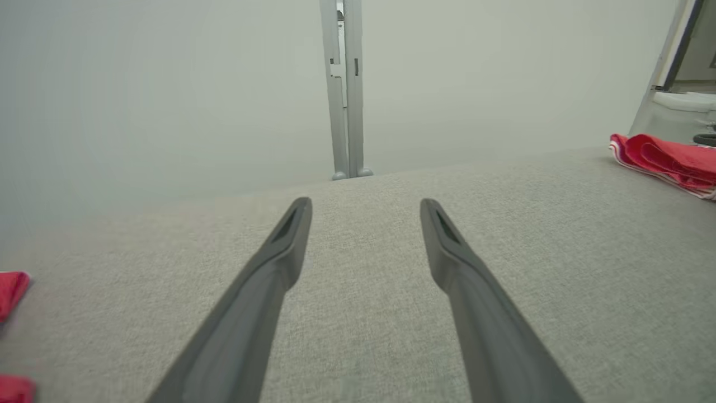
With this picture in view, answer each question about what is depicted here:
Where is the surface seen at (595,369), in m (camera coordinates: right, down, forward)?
(0.137, 0.102, 0.147)

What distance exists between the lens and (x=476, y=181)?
35.2cm

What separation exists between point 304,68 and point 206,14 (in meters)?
0.20

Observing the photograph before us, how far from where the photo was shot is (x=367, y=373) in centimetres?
15.2

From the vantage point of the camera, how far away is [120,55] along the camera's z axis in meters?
0.49

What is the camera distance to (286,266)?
0.254 ft

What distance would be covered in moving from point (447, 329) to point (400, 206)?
0.15m

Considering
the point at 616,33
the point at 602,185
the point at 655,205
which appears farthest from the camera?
the point at 616,33

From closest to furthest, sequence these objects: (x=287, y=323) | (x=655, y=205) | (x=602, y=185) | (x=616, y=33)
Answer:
(x=287, y=323), (x=655, y=205), (x=602, y=185), (x=616, y=33)

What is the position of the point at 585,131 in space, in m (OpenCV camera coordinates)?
(0.735, -0.194, 0.851)

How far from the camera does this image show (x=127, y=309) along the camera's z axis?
0.20m

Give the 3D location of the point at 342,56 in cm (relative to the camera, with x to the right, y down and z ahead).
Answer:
(-3.2, -29.2, 58.5)

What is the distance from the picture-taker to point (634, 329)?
0.17 m

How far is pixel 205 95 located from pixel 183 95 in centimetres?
4.1

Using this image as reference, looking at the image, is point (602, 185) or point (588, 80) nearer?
point (602, 185)

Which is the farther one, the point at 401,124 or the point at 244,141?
the point at 401,124

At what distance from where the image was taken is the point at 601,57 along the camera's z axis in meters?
0.73

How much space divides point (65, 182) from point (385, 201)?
0.72 m

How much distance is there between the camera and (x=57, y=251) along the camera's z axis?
26.4cm

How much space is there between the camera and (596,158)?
0.43m

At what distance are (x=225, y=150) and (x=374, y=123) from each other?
1.166ft

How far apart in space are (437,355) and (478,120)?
0.71 m
